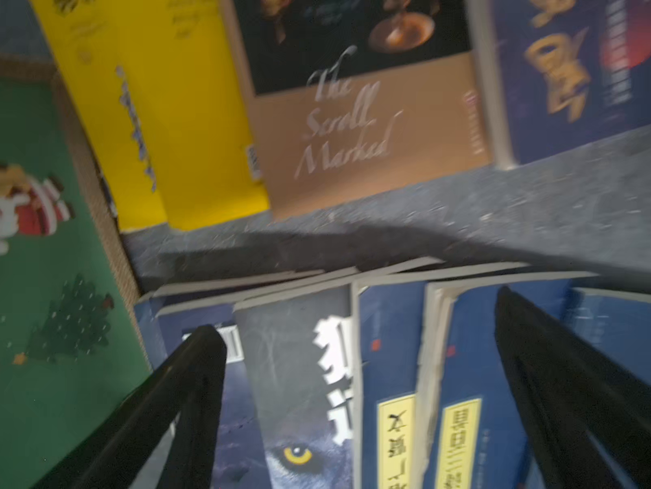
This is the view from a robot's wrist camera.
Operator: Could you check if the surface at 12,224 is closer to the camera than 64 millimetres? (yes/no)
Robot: No
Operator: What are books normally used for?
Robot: Reading
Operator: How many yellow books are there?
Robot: Two
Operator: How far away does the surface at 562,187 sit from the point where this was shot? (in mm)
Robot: About 227 millimetres
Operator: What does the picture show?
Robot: Two dark gripper fingers reach toward a row of mostly blue books, with yellow, brown and blue books above and a green Christmas-themed item on the left.
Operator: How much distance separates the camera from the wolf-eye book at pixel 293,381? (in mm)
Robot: About 199 millimetres
